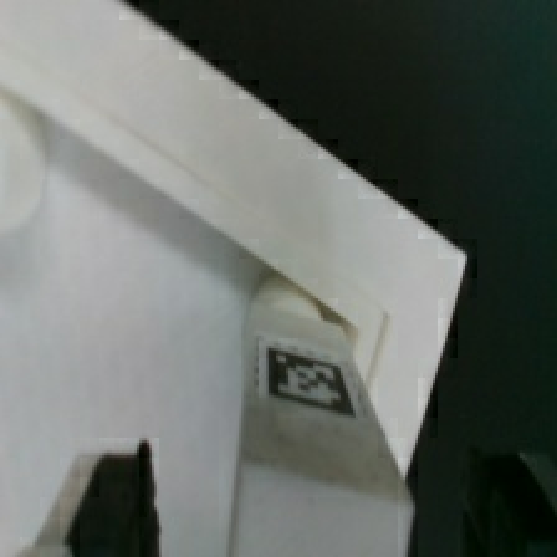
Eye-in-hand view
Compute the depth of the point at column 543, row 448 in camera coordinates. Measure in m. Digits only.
0.174
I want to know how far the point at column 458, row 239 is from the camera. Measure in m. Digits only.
0.161
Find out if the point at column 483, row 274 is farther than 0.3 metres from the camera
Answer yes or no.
No
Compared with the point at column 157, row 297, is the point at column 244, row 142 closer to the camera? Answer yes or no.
Yes
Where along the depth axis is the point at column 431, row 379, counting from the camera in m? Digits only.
0.136
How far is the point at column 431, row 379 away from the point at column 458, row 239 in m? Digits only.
0.043
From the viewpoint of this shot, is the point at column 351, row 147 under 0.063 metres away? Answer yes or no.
No
